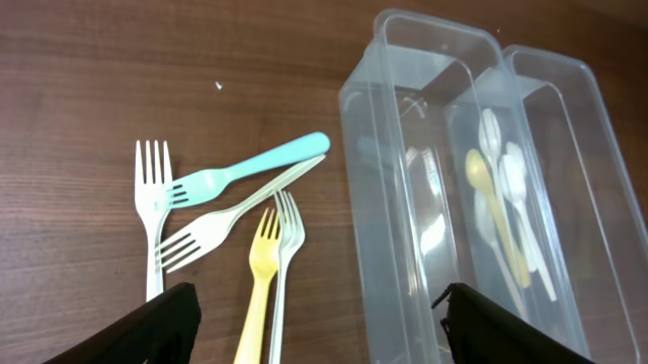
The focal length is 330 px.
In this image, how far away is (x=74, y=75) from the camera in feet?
0.843

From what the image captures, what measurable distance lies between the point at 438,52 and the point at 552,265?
0.208 m

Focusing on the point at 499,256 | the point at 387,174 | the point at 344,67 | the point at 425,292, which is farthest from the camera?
the point at 344,67

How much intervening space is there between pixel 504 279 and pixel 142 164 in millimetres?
347

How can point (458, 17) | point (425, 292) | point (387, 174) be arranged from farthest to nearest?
point (458, 17)
point (387, 174)
point (425, 292)

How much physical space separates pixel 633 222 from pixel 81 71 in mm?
533

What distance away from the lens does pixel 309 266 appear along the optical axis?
0.280m

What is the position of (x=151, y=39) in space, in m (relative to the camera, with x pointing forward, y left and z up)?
(0.287, 0.151, 0.126)

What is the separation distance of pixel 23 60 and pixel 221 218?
0.191 meters

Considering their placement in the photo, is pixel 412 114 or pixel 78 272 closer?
pixel 78 272

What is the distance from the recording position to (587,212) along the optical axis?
412 millimetres

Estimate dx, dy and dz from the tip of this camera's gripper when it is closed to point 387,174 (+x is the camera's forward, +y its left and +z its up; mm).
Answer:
(152, -49, 40)

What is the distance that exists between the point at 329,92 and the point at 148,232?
0.210m

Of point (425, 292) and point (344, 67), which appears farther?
point (344, 67)

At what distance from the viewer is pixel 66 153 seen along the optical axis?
9.46 inches

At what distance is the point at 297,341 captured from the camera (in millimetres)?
260

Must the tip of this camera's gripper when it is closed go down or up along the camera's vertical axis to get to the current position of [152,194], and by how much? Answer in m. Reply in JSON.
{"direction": "up", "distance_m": 0.025}

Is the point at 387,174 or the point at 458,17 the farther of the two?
the point at 458,17

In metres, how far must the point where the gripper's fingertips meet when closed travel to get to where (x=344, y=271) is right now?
0.201

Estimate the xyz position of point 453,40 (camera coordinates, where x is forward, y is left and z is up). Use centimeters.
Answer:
(29.5, -11.8, 12.8)

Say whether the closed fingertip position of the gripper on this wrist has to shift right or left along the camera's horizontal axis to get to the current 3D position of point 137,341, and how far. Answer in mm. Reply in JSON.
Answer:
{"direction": "left", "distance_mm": 37}

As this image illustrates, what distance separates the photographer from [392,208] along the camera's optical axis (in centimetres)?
24.0

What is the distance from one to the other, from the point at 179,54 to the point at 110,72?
0.190 feet

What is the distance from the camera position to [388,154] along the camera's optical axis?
0.244m

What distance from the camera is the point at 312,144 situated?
1.016 ft

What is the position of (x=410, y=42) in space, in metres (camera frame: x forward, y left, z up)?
(0.289, -0.078, 0.124)

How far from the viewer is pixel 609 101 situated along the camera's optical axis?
51.9 cm
